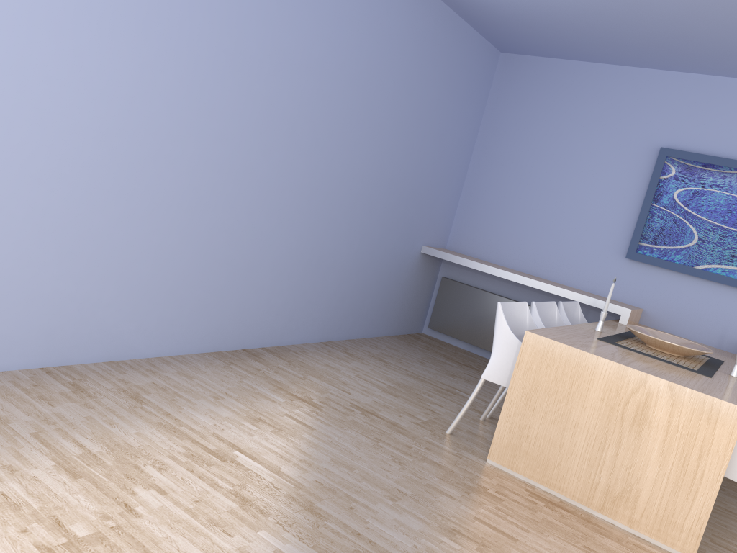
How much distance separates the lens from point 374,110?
452 cm

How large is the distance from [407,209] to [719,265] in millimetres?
2398

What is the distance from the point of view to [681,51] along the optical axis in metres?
4.52

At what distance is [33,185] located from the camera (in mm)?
2725

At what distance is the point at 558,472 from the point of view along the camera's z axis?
3.10m

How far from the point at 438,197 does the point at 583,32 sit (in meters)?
1.75

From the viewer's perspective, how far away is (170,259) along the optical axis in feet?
11.3

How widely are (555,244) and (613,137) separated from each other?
0.99 metres

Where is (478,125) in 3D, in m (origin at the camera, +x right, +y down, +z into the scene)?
(1.02, -1.39, 5.88)

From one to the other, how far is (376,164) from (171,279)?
74.5 inches

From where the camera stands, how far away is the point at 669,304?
4984 millimetres

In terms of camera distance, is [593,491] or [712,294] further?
[712,294]

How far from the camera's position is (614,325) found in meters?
4.52

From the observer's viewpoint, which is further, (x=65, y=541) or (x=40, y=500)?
(x=40, y=500)

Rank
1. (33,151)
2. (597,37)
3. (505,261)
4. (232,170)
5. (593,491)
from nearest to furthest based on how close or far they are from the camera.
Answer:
(33,151), (593,491), (232,170), (597,37), (505,261)

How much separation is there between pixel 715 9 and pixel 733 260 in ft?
6.16

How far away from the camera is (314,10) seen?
3764 millimetres

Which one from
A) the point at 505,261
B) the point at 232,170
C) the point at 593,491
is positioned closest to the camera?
the point at 593,491

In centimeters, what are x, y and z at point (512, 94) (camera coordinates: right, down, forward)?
(129, -164, 574)

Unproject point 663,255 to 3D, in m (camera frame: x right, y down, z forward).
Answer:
(2.29, -0.16, 4.96)

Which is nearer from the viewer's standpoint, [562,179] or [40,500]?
[40,500]

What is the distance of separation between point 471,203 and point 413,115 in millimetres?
1285

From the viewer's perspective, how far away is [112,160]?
299 cm
